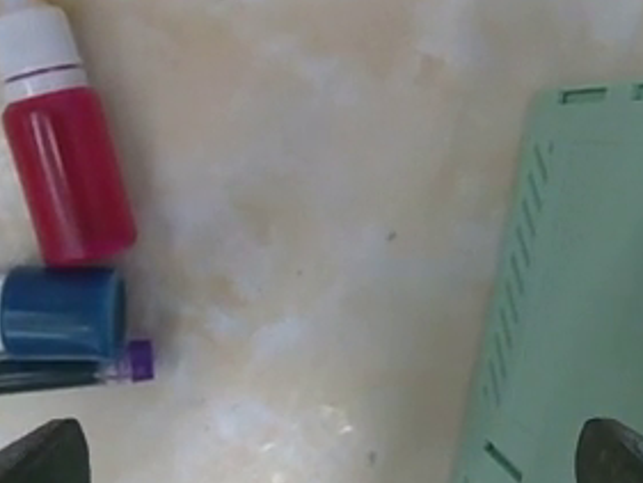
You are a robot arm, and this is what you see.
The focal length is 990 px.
Prompt: Looking at this photo, what's the depth of the point at (328,124)?
Response: 9.0 in

Prompt: Can you tell how far the point at (399,470) is from the camera?
Response: 9.5 in

Prompt: Please report the distance between the lens and the point at (319,117).
Response: 9.0 in

